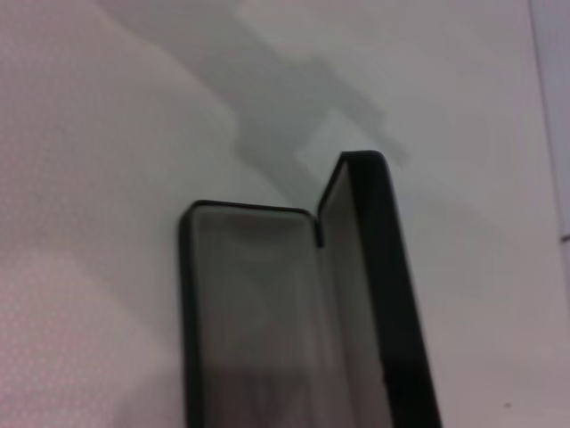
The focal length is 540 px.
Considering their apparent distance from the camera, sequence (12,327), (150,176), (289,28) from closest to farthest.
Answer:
(12,327) < (150,176) < (289,28)

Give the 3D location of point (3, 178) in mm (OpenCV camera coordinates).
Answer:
(-111, -14, 210)

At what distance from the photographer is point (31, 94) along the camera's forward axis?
0.748 feet

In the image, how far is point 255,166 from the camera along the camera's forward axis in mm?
277

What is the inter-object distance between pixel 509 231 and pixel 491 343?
8.6 cm

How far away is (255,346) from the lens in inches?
9.21

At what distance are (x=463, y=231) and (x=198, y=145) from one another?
179 mm

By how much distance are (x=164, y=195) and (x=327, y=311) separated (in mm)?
92

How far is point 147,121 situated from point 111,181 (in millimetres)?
37

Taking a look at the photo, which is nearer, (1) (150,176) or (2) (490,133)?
(1) (150,176)

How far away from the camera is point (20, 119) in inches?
8.73

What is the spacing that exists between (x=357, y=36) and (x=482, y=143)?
0.118m

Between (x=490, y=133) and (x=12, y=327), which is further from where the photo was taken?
(x=490, y=133)

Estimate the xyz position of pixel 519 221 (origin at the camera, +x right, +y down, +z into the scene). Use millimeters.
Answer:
(159, 4, 377)

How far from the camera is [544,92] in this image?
43.2 cm

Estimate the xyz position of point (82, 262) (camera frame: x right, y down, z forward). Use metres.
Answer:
(-0.082, 0.018, 0.214)

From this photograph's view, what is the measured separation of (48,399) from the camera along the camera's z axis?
191 millimetres

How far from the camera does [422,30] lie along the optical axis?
0.406m

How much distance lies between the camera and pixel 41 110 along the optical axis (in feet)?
0.748

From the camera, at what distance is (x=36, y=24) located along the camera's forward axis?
241 mm

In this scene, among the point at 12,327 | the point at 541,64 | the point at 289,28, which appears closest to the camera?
the point at 12,327
